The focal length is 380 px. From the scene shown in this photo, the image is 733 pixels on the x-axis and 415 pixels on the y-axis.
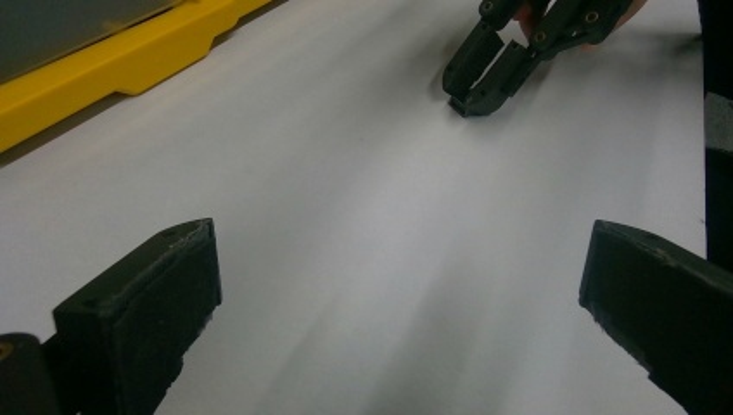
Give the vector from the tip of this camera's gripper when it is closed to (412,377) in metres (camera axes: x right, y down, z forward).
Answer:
(0.007, 0.053, 0.019)

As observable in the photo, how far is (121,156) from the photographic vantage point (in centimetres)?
17.6

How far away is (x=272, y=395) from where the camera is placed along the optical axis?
125 mm

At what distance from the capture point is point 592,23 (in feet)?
0.570

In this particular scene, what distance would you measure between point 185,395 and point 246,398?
0.020 metres

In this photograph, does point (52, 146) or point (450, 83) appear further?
point (450, 83)

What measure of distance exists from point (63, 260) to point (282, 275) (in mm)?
84

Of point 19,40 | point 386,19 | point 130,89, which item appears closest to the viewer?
point 19,40

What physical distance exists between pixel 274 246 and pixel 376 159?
6.9 centimetres

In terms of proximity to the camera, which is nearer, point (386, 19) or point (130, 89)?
point (130, 89)

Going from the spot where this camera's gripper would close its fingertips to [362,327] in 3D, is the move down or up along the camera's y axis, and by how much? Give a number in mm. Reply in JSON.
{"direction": "down", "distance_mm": 38}

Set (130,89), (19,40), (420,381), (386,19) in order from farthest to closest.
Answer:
1. (386,19)
2. (130,89)
3. (19,40)
4. (420,381)

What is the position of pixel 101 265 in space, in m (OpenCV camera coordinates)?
(-0.103, 0.022, 0.144)

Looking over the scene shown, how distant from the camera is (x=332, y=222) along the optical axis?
16.8 cm

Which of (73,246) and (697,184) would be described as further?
(697,184)

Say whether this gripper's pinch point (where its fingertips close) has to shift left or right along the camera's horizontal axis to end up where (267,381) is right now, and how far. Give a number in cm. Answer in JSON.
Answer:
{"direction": "left", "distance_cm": 4.3}

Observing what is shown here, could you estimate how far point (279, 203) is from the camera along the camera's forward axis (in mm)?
170

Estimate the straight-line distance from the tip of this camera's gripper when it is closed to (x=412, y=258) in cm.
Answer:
5.1

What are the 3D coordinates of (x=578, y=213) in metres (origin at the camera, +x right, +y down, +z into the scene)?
(0.105, 0.003, 0.186)

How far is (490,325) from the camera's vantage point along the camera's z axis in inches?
5.78

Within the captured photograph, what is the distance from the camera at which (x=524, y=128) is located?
220mm

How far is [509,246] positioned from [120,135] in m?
0.194

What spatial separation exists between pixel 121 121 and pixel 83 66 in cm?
2.8

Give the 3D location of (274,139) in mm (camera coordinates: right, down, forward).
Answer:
(-48, -35, 193)

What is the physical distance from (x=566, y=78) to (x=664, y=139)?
0.071 m

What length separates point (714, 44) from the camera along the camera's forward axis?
303mm

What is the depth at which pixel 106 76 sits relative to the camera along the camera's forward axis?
0.179m
